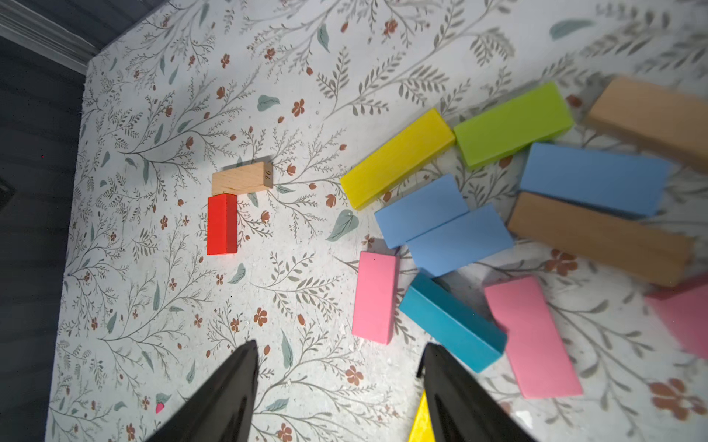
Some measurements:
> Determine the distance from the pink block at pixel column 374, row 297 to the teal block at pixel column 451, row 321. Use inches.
2.2 in
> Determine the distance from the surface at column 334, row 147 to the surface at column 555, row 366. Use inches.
8.3 in
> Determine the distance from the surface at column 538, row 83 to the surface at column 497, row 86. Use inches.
0.9 in
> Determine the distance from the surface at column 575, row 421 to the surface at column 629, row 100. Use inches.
6.8 in
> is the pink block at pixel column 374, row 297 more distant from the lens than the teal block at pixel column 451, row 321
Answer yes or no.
Yes
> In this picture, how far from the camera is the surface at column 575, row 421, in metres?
0.142 m
